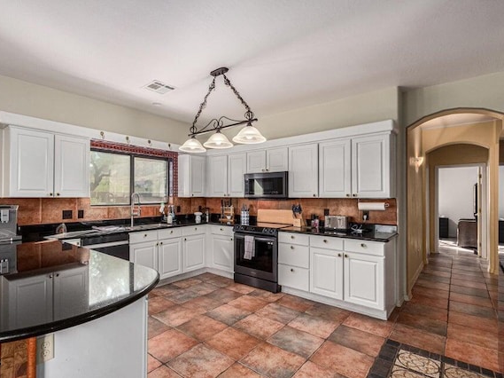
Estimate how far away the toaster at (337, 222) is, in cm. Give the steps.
Edges: (324, 222), (347, 222)
True size ≈ 30.8 cm
Size in pixels = 347 - 324 = 23 px
Focal length ≈ 280 px
Distance = focal length * true size / size in pixels = 280 * 30.8 / 23 = 375.0 cm
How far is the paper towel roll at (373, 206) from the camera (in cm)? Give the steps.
Edges: (357, 206), (386, 206)
True size ≈ 35.4 cm
Size in pixels = 386 - 357 = 29 px
Distance = focal length * true size / size in pixels = 280 * 35.4 / 29 = 341.8 cm
